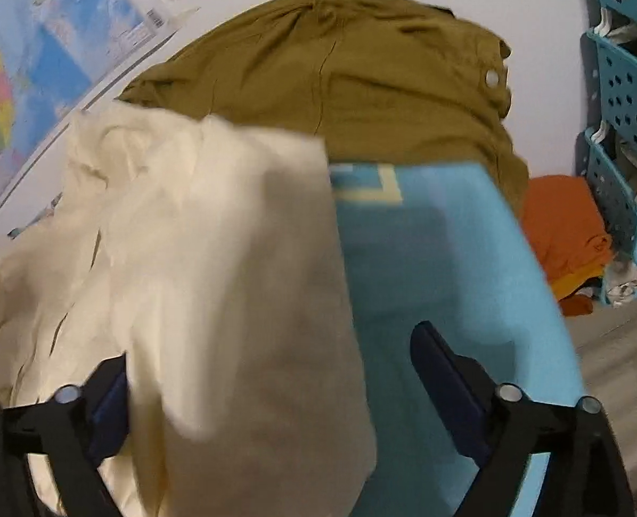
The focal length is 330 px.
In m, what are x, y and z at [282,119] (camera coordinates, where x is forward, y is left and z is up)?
(0.248, 0.028, 0.112)

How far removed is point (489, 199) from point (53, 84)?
1.961ft

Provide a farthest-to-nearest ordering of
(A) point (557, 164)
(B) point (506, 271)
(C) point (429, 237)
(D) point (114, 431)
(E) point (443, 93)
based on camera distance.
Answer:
(A) point (557, 164) → (E) point (443, 93) → (C) point (429, 237) → (B) point (506, 271) → (D) point (114, 431)

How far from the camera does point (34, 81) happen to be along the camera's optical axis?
323mm

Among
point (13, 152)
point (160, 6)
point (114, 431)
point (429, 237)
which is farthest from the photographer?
point (13, 152)

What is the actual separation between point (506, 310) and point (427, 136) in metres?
0.130

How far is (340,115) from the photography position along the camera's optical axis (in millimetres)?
231

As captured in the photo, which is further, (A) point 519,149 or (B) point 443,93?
(A) point 519,149

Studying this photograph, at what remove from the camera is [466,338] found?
0.440 ft

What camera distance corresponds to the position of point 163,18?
313mm

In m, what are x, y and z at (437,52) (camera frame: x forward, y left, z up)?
(0.209, -0.098, 0.158)

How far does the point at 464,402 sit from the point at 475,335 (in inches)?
2.59

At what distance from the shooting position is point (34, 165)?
458 millimetres

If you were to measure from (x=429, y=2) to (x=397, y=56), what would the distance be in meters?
0.228

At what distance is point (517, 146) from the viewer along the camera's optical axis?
521 millimetres

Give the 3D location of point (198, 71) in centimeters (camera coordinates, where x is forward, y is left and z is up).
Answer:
(28.2, 12.0, 19.2)

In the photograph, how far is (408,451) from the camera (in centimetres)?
11.8

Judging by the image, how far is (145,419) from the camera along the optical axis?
0.260ft

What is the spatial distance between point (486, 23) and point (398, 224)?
1.338ft

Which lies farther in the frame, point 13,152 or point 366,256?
point 13,152

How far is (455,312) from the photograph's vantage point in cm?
14.3

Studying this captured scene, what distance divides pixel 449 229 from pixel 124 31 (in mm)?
468

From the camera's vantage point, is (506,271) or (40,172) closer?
(506,271)
